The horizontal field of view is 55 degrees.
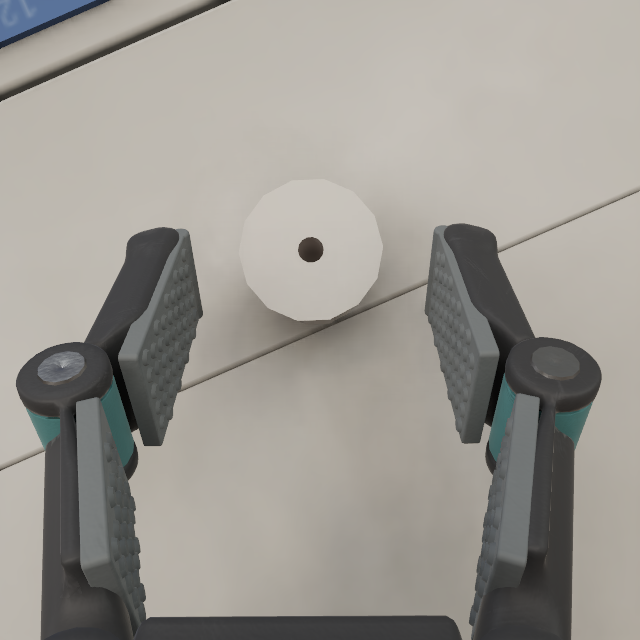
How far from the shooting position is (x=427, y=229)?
0.195m

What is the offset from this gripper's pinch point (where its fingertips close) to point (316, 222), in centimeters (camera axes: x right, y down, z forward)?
(0.1, -1.8, 0.3)

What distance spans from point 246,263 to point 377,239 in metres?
0.030

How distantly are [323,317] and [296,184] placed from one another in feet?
0.102

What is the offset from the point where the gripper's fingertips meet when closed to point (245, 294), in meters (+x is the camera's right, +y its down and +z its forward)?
(-0.022, -0.004, 0.058)

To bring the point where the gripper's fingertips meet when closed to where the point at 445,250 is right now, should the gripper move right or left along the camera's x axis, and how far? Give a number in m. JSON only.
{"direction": "right", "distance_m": 0.028}

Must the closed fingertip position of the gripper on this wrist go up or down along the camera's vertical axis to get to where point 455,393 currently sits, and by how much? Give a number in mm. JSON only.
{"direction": "down", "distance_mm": 19}

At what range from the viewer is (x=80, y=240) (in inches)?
7.71

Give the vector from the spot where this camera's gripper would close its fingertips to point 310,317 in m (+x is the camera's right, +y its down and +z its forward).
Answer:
(0.000, 0.004, 0.003)

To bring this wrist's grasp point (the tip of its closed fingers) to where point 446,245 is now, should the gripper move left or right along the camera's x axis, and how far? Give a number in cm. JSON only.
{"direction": "right", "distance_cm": 2.9}

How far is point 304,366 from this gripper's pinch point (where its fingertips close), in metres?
0.061

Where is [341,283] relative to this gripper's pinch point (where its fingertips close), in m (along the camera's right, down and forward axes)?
(0.007, -0.004, 0.003)

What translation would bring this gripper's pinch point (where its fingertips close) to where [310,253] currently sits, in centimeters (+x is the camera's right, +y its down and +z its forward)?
(-0.1, -1.4, 3.1)

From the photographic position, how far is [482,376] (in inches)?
4.22

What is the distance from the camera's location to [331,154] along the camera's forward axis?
195 mm

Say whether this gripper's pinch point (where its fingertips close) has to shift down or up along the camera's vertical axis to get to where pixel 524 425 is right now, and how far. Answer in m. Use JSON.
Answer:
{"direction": "down", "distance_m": 0.020}

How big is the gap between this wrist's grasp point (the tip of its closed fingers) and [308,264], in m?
0.009

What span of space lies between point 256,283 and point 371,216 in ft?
0.100

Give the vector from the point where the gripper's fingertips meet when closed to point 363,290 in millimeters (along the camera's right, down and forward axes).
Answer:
(12, -2, 3)

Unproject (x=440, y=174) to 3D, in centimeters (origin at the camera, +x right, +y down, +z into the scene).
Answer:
(3.8, -4.6, 19.5)
